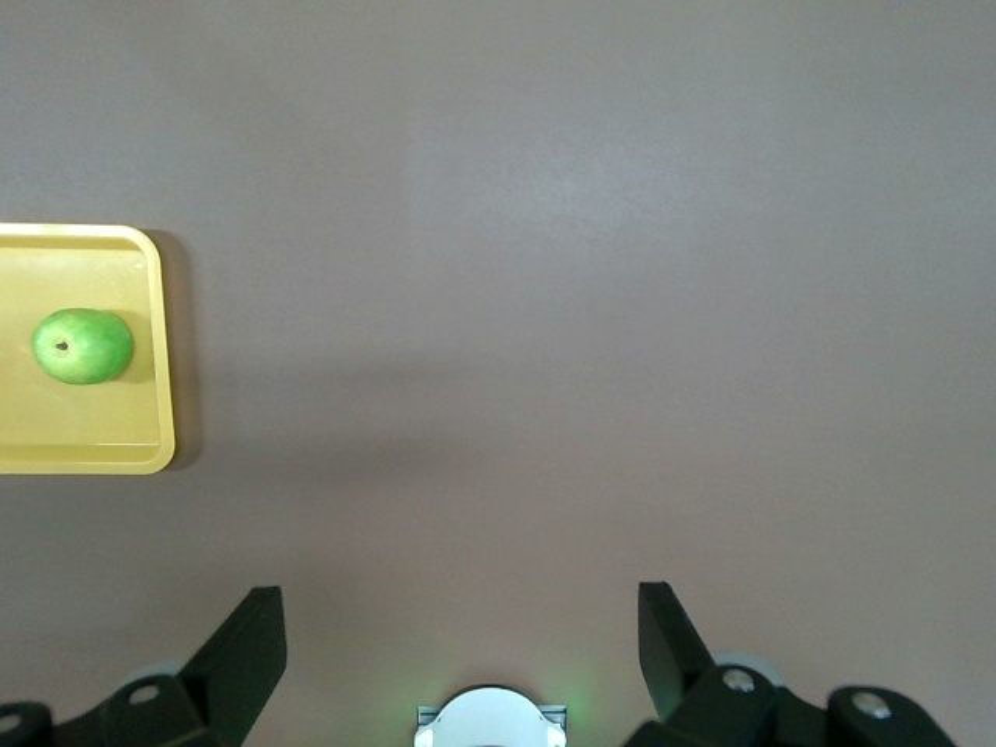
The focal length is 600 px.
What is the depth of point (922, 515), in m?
0.714
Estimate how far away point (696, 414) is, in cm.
68.3
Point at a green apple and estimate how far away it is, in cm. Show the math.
Position in the image: (84, 346)
Edges: (82, 308), (82, 383)
Apparent size = 383 − 308 = 75 px
True size ≈ 7.4 cm
Distance from the camera = focal length × true size / apparent size = 600 × 7.4 / 75 = 59.2 cm
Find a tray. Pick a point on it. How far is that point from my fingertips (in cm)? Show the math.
Where the fingertips would meet: at (461, 595), depth ≈ 16.4 cm
Tray: at (112, 428), depth ≈ 66.6 cm
Ahead = object depth − fingertip depth = 66.6 − 16.4 = 50.2 cm
Right of the fingertips ≈ -42.3 cm
Down from the fingertips ≈ -0.1 cm
Distance = √(ahead² + right² + down²) = √(50.2² + (-42.3)² + (-0.1)²) = 65.6 cm
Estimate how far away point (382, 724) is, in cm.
74.7
